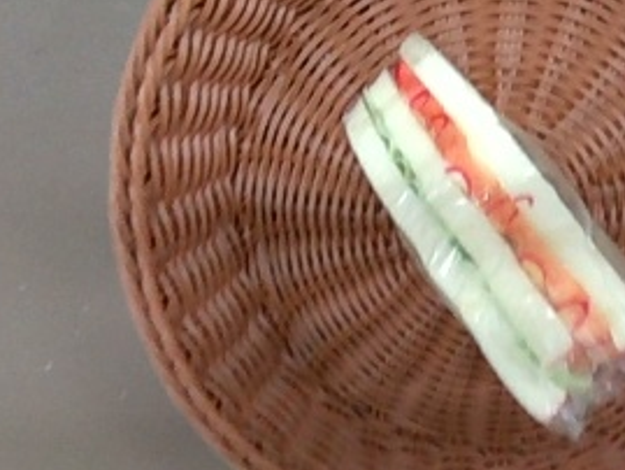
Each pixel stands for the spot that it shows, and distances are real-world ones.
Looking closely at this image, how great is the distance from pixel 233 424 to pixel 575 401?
159 millimetres

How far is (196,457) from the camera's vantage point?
439 millimetres

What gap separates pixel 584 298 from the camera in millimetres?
268

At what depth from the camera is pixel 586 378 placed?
0.261m

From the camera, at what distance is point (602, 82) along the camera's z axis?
350mm

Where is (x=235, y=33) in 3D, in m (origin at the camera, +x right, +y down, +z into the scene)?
(-0.027, -0.073, 0.359)

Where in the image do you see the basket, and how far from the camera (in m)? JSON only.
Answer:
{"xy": [219, 105], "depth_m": 0.373}

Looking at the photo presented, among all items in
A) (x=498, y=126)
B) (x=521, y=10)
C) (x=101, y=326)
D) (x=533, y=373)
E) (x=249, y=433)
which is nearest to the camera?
(x=533, y=373)

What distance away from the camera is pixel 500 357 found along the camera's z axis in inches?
10.90

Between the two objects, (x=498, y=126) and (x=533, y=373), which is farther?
(x=498, y=126)

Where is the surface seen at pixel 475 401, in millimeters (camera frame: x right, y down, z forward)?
(72, 74, 393)

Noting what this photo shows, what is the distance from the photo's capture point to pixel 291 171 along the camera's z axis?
387 mm

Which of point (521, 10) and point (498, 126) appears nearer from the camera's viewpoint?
point (498, 126)

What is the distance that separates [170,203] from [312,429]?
0.368ft

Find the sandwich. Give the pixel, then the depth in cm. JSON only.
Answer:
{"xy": [496, 238], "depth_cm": 29.0}

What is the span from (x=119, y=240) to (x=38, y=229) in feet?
0.267

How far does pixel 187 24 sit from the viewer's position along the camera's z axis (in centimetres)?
33.8

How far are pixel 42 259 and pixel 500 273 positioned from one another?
23.0 cm

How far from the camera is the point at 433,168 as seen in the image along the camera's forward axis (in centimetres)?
31.5
